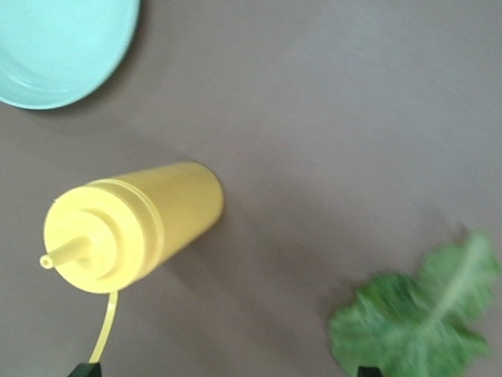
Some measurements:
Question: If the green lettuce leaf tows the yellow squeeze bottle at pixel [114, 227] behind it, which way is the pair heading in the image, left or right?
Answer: right

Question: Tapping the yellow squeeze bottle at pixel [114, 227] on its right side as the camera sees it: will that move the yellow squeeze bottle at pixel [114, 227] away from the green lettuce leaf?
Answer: yes

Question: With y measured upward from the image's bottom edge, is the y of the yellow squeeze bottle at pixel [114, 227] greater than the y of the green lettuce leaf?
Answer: yes

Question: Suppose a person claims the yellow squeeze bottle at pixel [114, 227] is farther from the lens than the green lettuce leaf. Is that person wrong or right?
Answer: wrong

